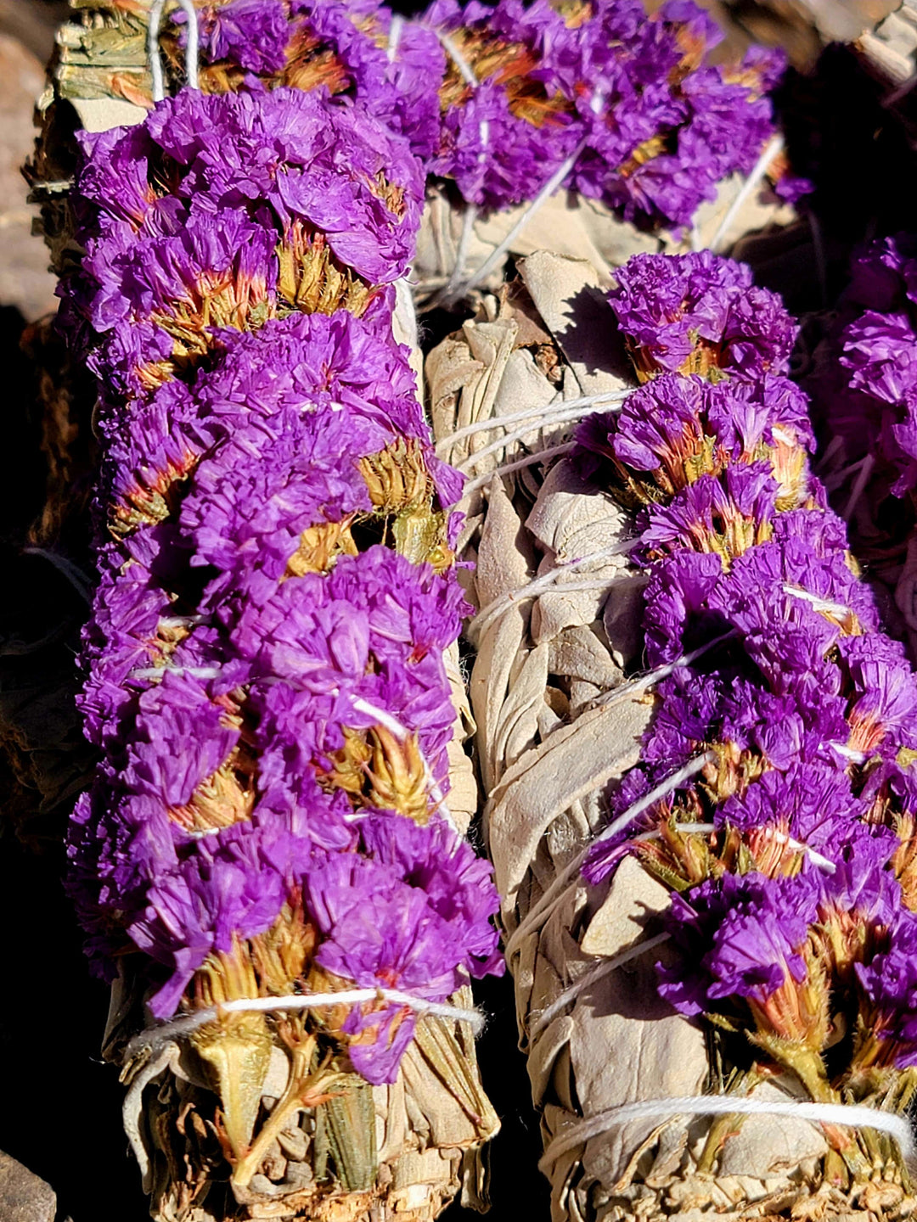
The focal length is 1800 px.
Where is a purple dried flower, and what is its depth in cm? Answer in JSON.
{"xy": [700, 316], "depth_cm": 18.2}
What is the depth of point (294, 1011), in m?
0.143
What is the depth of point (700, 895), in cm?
15.1
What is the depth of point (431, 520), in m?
0.165
